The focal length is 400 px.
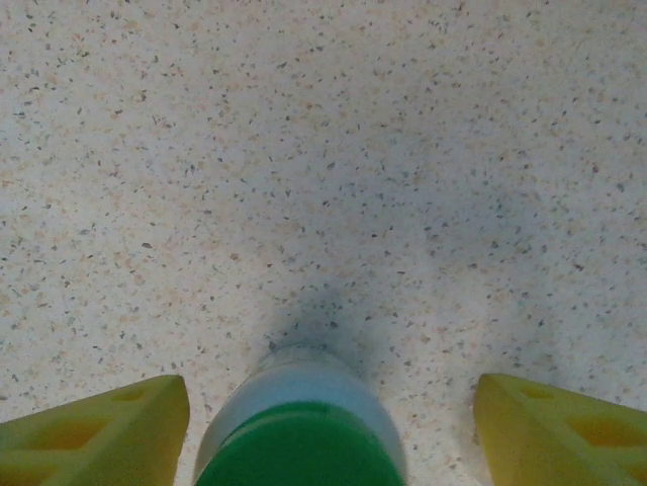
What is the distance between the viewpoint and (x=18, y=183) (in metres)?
0.18

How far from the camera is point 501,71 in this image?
0.20 metres

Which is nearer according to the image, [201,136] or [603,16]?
[201,136]

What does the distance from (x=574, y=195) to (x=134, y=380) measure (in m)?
0.22

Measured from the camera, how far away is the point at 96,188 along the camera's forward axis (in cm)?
18.0

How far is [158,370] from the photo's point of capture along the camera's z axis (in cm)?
16.8

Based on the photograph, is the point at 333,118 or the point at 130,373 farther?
the point at 333,118

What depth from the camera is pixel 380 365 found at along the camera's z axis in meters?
0.17

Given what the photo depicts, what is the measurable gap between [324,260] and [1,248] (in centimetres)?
14.3

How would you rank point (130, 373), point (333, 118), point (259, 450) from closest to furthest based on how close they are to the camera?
point (259, 450) → point (130, 373) → point (333, 118)

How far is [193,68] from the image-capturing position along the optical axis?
0.19 m

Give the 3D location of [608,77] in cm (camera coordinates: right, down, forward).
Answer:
(14.5, -8.7, 20.1)

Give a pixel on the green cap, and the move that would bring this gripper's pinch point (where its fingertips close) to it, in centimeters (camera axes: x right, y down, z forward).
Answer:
[298, 450], offset (-0.6, 0.5, -1.7)

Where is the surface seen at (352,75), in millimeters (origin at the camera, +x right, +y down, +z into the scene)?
(13, -84, 194)

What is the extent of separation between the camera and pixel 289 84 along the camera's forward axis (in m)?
0.19

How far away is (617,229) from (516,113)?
73 mm

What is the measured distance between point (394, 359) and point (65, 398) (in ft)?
0.46

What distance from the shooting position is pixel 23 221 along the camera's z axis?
0.18 metres
